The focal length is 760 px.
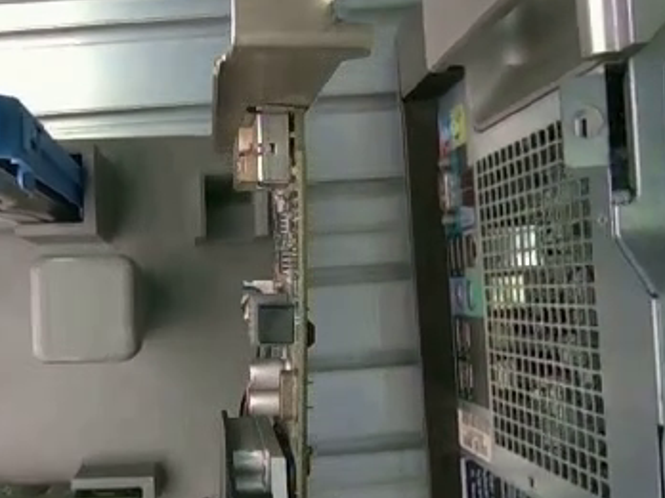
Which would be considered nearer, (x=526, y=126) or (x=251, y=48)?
(x=251, y=48)

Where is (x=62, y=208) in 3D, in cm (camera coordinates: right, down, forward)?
(-10.3, -1.6, 27.7)

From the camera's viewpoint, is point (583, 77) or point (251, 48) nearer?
point (251, 48)

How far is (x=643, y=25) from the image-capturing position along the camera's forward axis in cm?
20.2

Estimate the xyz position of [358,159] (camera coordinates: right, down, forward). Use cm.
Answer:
(1.1, -4.1, 35.7)

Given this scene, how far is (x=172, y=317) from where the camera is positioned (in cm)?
33.4

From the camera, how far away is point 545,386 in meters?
0.254

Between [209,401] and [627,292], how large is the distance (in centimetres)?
19.4

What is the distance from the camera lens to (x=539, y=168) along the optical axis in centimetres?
25.1

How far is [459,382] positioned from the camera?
0.338 meters

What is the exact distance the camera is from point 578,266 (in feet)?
0.758

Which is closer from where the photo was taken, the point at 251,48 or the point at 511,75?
the point at 251,48

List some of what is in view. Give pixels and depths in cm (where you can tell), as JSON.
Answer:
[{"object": "tray", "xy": [130, 218], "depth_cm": 33.3}, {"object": "gpu", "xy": [257, 468], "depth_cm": 14.1}, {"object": "blue carrier", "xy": [18, 142], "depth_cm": 18.8}, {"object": "silver bracket", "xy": [272, 50]}]

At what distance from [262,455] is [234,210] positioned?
186 millimetres

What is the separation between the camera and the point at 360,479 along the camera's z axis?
1.142 ft

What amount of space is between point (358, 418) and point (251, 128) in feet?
0.732

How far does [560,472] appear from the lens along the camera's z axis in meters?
0.246

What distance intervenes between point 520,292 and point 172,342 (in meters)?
0.152
